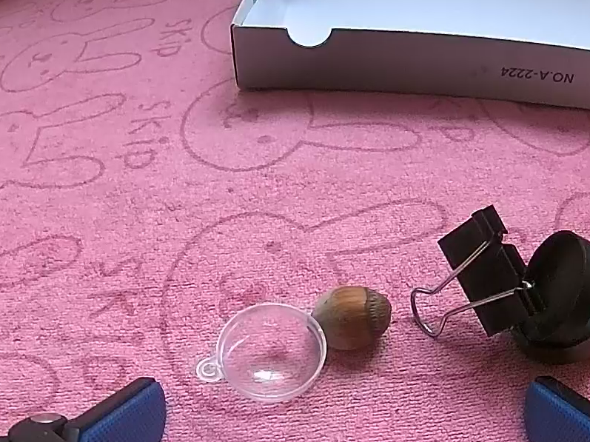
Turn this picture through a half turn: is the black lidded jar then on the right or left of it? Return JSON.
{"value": "left"}
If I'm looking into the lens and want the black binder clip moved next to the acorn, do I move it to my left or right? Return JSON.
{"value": "right"}
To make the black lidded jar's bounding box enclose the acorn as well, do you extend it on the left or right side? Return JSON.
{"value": "left"}
